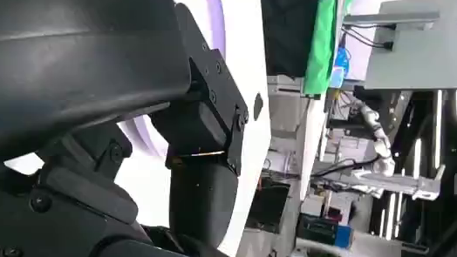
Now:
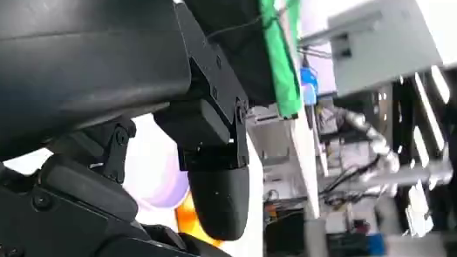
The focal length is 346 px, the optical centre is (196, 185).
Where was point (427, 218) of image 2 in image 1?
[396, 226]
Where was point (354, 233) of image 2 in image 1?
[326, 219]
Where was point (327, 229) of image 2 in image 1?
[302, 209]
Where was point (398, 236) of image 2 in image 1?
[364, 234]
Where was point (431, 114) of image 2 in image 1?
[439, 131]
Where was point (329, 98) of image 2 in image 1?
[352, 83]
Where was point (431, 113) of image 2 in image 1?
[439, 130]
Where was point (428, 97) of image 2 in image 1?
[443, 113]
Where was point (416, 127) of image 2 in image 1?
[419, 139]
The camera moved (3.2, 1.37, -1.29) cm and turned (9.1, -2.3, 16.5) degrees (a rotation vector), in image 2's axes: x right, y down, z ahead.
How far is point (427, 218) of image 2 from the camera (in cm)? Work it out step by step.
Match in image 1: (396, 226)
Lens distortion: small
Without the rotation = (396, 226) rotated by (-9.1, 2.3, -16.5) degrees = (430, 220)
Disparity in x = 430 - 427 = 3 px, too small to triangulate
Depth ≈ 488.0 cm
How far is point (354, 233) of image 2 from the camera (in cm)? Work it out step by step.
Match in image 1: (326, 219)
Lens distortion: small
Without the rotation = (326, 219) rotated by (-9.1, 2.3, -16.5) degrees = (357, 234)
Disparity in x = 357 - 354 = 3 px, too small to triangulate
Depth ≈ 527.1 cm
